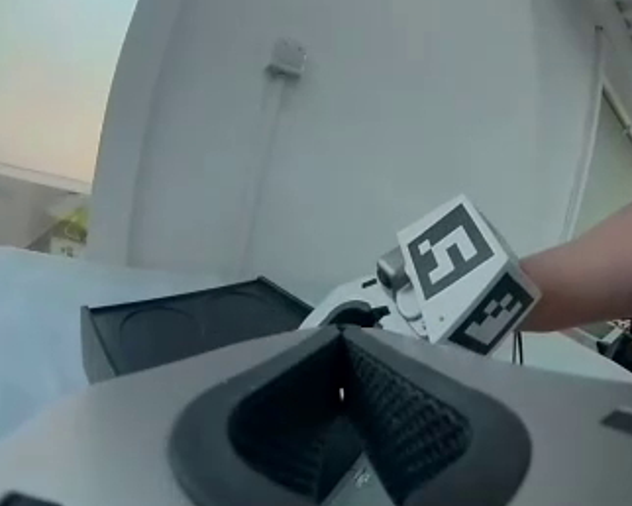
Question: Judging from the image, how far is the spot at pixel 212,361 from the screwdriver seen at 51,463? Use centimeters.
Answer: Screwdriver not visible

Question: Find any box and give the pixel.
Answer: 195,324

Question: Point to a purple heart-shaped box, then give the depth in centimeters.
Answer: Not in the image

